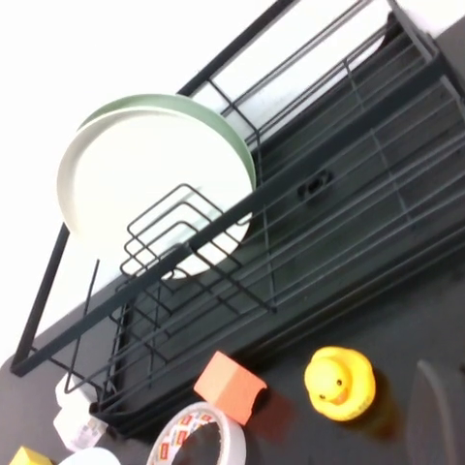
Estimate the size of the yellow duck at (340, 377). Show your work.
Actual size ≈ 5.1 cm
Opposite edges: (340, 347), (340, 420)
Size in the image = 420 - 347 = 73 px
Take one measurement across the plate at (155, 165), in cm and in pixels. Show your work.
Actual size ≈ 19.4 cm
Opposite edges: (69, 229), (220, 116)
Size in the image = √((220 - 69)² + (229 - 116)²) = 189 px
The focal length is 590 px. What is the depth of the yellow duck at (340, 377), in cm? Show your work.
Depth = focal length · actual size / size in the image = 590 · 5.1 / 73 = 41.2 cm
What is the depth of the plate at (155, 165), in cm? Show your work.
Depth = focal length · actual size / size in the image = 590 · 19.4 / 189 = 60.6 cm
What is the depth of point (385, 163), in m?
0.514
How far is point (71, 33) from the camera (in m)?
0.649
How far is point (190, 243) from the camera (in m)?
0.432
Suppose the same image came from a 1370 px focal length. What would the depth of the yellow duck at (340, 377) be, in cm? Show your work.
Depth = focal length · actual size / size in the image = 1370 · 5.1 / 73 = 95.7 cm
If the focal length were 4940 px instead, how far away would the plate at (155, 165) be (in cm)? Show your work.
Depth = focal length · actual size / size in the image = 4940 · 19.4 / 189 = 507.1 cm
